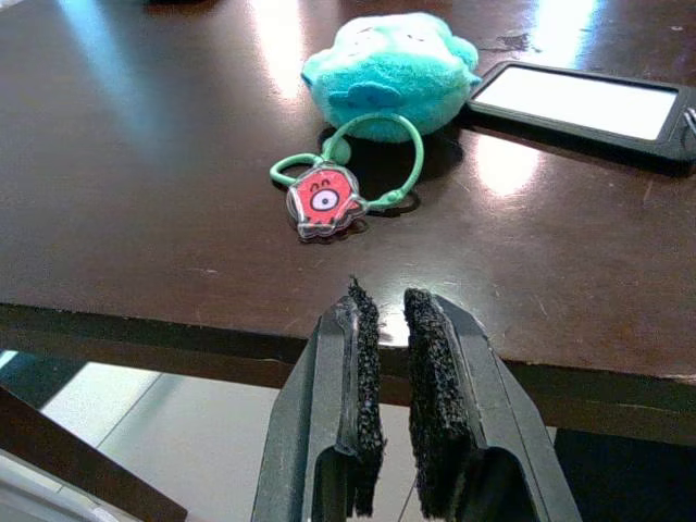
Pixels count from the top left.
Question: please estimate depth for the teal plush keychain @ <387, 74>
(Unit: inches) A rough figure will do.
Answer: 8 inches

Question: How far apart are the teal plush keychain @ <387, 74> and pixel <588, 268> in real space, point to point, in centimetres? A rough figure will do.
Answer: 12 centimetres

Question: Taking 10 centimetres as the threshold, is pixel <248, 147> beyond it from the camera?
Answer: yes

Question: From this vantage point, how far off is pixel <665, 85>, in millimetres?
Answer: 222 millimetres

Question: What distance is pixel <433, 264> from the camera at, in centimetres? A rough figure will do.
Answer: 17 centimetres

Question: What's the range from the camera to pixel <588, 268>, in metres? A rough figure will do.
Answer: 0.16 metres

